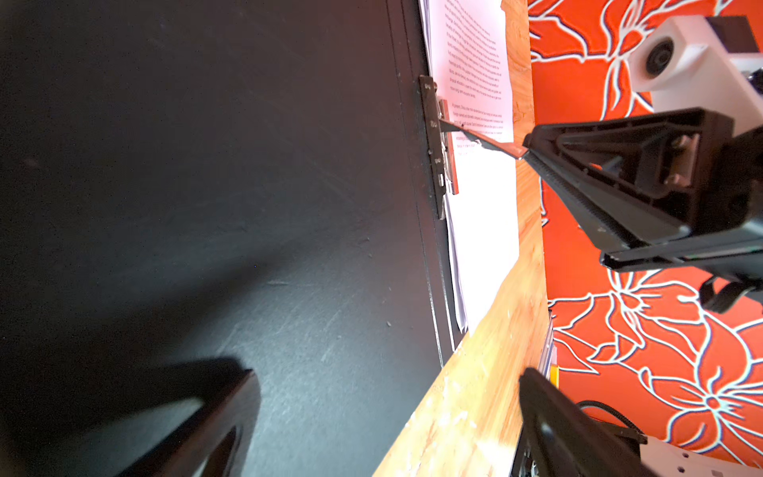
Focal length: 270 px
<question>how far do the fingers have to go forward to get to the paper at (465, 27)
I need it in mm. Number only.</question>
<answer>241</answer>
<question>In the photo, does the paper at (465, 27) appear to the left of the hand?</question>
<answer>Nope</answer>
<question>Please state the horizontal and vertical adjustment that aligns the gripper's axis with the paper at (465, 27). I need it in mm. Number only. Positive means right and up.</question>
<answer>[76, 134]</answer>
